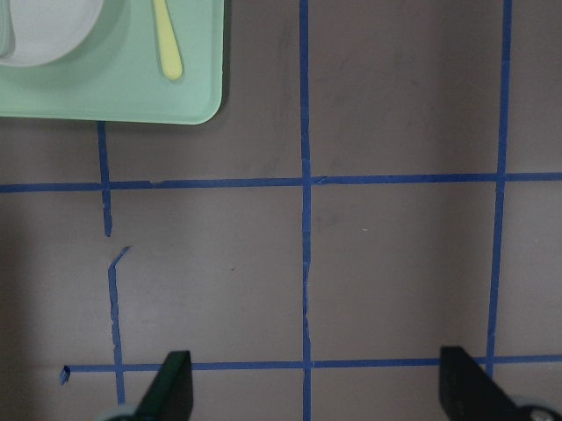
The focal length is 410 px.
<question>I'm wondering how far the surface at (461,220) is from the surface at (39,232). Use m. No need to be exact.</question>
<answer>0.52 m</answer>
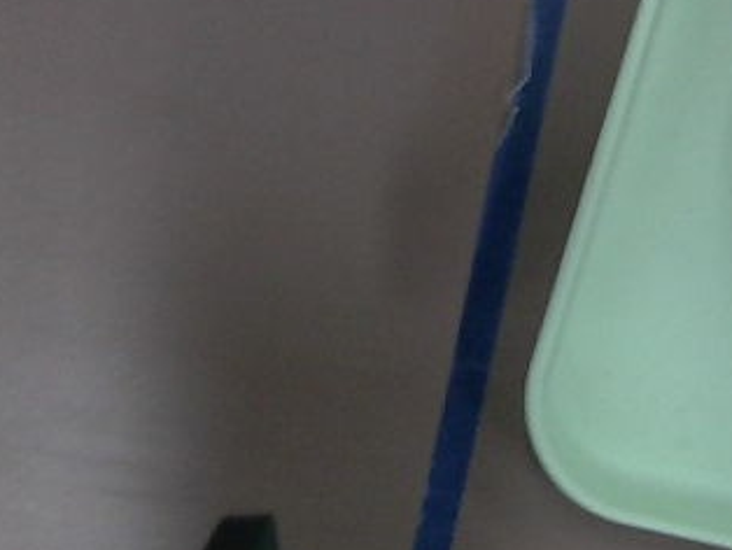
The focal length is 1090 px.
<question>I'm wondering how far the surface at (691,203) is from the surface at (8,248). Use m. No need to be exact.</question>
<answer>0.15 m</answer>
